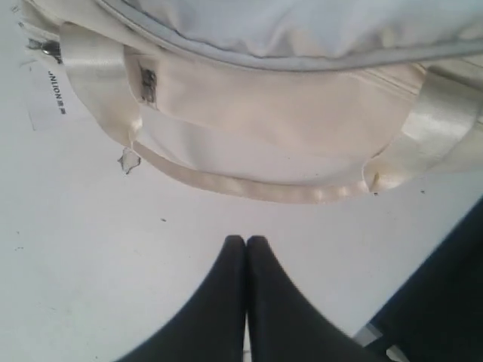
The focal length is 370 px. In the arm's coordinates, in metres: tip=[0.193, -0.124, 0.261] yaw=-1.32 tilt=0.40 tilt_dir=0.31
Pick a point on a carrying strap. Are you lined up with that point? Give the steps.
Carrying strap: at (249, 188)
Going straight down, the gripper lands at: (248, 206)
Offset right in the image ≈ 0.002 m
Offset up in the image ≈ 0.018 m
Image right, in the arm's axes = (cos(yaw), sin(yaw)) = (cos(-1.32), sin(-1.32)) = (0.248, -0.969)
Image up, in the arm's axes = (-sin(yaw), cos(yaw)) = (0.969, 0.248)
Move = offset right × image right + offset up × image up = 0.002 × (0.248, -0.969) + 0.018 × (0.969, 0.248) = (0.018, 0.003) m
Goal = tip + move = (0.193, -0.124) + (0.018, 0.003) = (0.211, -0.121) m
Distance to move = √(0.018² + 0.003²) = 0.018 m
Lined up (within 0.02 m)? 0.018 < 0.02, so yes
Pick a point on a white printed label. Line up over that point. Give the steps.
White printed label: at (52, 95)
Going straight down, the gripper lands at: (248, 206)
Offset right in the image ≈ -0.198 m
Offset up in the image ≈ 0.112 m
Image right, in the arm's axes = (cos(yaw), sin(yaw)) = (cos(-1.32), sin(-1.32)) = (0.248, -0.969)
Image up, in the arm's axes = (-sin(yaw), cos(yaw)) = (0.969, 0.248)
Move = offset right × image right + offset up × image up = -0.198 × (0.248, -0.969) + 0.112 × (0.969, 0.248) = (0.059, 0.220) m
Goal = tip + move = (0.193, -0.124) + (0.059, 0.220) = (0.252, 0.096) m
Distance to move = √(0.059² + 0.220²) = 0.228 m
Lined up before moving (within 0.02 m)? 0.228 ≥ 0.02, so no
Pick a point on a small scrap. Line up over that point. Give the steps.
Small scrap: at (129, 161)
Going straight down, the gripper lands at: (248, 206)
Offset right in the image ≈ -0.119 m
Offset up in the image ≈ 0.045 m
Image right, in the arm's axes = (cos(yaw), sin(yaw)) = (cos(-1.32), sin(-1.32)) = (0.248, -0.969)
Image up, in the arm's axes = (-sin(yaw), cos(yaw)) = (0.969, 0.248)
Move = offset right × image right + offset up × image up = -0.119 × (0.248, -0.969) + 0.045 × (0.969, 0.248) = (0.014, 0.126) m
Goal = tip + move = (0.193, -0.124) + (0.014, 0.126) = (0.207, 0.002) m
Distance to move = √(0.014² + 0.126²) = 0.127 m
Lined up before moving (within 0.02 m)? 0.127 ≥ 0.02, so no
